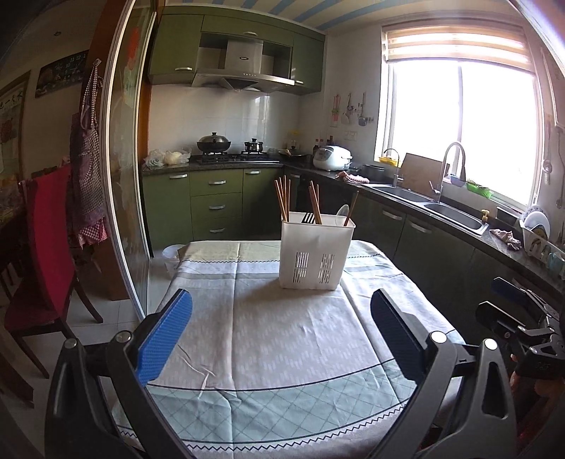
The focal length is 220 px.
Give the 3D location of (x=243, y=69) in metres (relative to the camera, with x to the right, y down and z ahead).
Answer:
(-0.359, -1.546, 1.625)

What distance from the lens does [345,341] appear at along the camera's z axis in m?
0.339

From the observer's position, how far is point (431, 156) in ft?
4.359

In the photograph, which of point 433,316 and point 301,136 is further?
point 301,136

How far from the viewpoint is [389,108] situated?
1548mm

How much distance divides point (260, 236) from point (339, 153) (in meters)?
1.116

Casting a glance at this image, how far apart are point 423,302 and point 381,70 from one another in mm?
1936

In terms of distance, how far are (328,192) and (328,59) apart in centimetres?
164.6

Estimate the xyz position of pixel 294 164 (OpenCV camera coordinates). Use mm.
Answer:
(125, -617, 1944)

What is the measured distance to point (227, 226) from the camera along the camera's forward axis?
1990 mm

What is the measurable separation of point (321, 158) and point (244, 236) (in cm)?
103.4

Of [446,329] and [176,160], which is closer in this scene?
[446,329]

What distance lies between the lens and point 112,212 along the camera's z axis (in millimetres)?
695

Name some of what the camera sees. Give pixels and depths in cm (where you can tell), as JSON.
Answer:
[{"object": "white slotted utensil holder", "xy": [316, 252], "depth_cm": 43.0}, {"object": "red-covered chair", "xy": [42, 254]}, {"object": "cloth-covered table", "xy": [275, 339], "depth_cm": 34.1}, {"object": "double sink", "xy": [448, 208], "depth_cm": 106.4}, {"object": "black fork", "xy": [308, 218]}, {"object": "glass sliding door", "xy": [124, 183]}]

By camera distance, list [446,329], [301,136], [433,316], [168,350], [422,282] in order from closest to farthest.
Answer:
[168,350], [446,329], [433,316], [422,282], [301,136]

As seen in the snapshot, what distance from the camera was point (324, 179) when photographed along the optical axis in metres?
1.510

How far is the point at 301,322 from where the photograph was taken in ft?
1.247

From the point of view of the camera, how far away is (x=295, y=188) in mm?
1871
